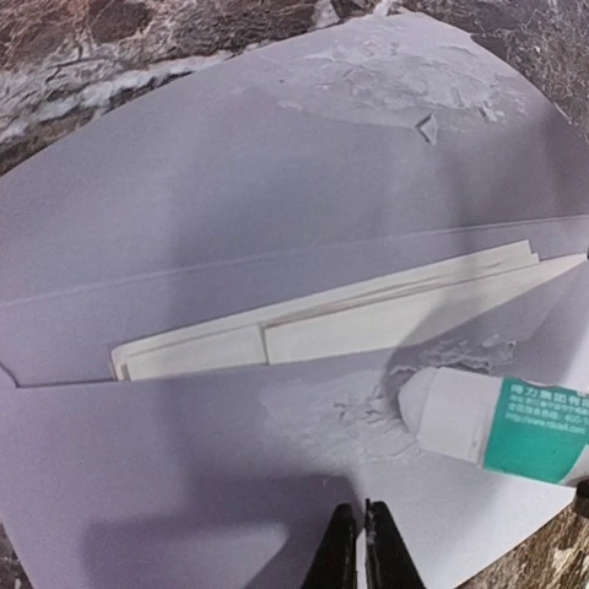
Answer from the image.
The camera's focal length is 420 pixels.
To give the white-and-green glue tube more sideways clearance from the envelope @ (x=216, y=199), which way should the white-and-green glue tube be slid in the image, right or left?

Right

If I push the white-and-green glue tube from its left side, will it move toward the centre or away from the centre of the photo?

Away from the centre

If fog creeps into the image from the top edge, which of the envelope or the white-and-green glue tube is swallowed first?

The envelope

